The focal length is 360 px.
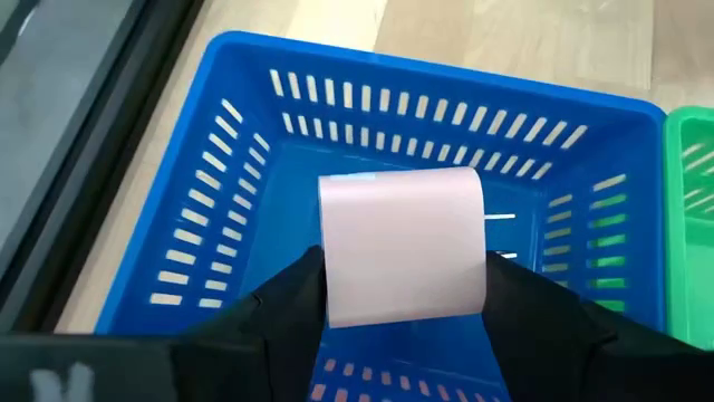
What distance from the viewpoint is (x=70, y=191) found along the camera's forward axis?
0.146 m

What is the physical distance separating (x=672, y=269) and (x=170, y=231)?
14.5cm

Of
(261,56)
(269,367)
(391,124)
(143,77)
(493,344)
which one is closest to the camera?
(269,367)

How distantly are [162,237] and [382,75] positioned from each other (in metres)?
0.086

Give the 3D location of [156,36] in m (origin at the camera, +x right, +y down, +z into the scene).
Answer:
(-0.097, -0.080, 0.170)

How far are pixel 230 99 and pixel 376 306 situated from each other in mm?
88

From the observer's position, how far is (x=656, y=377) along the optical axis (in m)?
0.047

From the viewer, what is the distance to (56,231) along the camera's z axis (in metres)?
0.142

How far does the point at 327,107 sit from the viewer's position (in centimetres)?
14.1

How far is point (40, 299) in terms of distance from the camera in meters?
0.141

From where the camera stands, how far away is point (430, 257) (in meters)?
0.095

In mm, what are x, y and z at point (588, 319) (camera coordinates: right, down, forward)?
(41, 20, 64)

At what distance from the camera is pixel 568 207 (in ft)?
0.467

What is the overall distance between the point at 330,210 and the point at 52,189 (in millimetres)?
129

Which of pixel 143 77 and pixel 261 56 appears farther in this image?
pixel 143 77

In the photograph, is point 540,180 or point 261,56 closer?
point 261,56

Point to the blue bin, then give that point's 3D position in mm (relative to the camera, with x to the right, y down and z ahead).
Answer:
(229, 168), at (-49, -14, 134)

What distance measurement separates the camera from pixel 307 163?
0.162m

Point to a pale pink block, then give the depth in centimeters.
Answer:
(403,223), 9.4 centimeters
